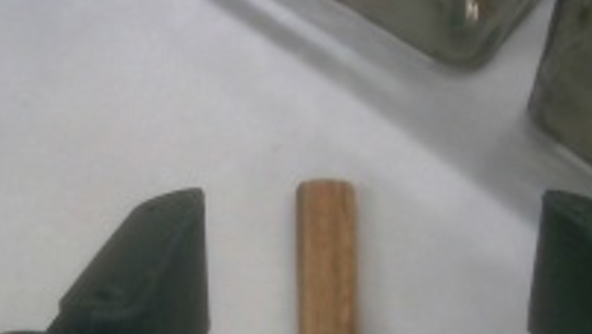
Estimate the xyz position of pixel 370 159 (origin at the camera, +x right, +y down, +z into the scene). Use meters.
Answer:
(0.023, -0.002, 0.191)

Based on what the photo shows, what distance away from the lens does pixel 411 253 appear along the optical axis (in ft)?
0.577

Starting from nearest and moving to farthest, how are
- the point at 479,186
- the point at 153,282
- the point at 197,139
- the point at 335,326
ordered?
the point at 153,282 → the point at 335,326 → the point at 479,186 → the point at 197,139

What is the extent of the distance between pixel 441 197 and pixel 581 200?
0.292 ft

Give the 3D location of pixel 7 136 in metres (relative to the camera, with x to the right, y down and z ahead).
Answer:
(-0.097, -0.010, 0.218)

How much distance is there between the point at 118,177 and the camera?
0.203 m

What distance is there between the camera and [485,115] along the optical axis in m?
0.191

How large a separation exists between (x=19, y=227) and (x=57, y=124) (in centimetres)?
3.7

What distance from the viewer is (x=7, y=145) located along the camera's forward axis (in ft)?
0.711

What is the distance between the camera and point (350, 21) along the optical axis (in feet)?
0.706

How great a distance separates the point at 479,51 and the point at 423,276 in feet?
0.231

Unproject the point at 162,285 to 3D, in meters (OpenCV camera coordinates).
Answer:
(-0.016, 0.014, 0.075)

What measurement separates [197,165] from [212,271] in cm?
3.5

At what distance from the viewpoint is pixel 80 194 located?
20.3 cm

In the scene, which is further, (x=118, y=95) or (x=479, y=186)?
(x=118, y=95)

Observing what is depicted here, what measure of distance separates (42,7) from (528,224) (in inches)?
7.45

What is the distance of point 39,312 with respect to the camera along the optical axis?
187 mm

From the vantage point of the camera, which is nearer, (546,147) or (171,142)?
(546,147)

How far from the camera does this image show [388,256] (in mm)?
177

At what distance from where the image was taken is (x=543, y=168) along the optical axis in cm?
18.0

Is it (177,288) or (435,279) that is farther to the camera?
(435,279)

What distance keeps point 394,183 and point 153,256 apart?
0.118 metres

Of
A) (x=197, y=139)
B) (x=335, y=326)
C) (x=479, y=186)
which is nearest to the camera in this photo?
(x=335, y=326)
